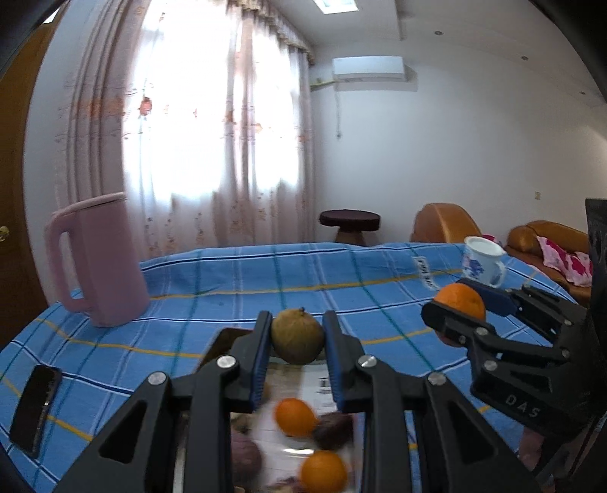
Tell me how far it is between the spot at (458,146) and the spot at (173,252). (in m) Round it.

About 2.7 metres.

Which sits further from the lens, the spot at (173,252) or the spot at (307,151)?

The spot at (307,151).

How far does the spot at (373,238) lie from the point of view of this shot (m)? Round it.

About 2.5 metres.

dist the spot at (199,343) to the spot at (397,140) (m)? Round it.

About 2.6 metres.

From the camera, how far is the spot at (204,190) (m)? Round it.

About 1.2 metres.

Relative to the spot at (199,343), how far back does the spot at (458,146) sit (m)? Round it.

About 1.5 metres.

